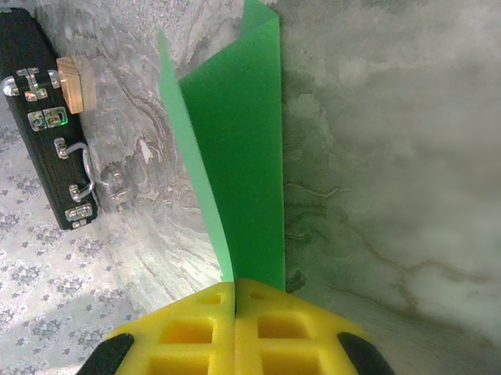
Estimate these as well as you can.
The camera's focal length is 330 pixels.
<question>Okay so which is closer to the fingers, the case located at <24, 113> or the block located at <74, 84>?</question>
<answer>block</answer>
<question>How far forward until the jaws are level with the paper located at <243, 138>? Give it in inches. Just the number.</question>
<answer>1.4</answer>
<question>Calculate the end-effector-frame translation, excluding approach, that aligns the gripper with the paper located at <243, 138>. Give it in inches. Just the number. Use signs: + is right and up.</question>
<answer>+0.1, +1.4</answer>
